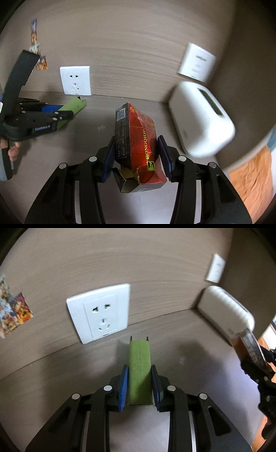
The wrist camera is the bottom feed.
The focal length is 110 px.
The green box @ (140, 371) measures 22mm across.
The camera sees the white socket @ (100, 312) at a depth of 132mm.
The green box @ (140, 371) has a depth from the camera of 105mm.
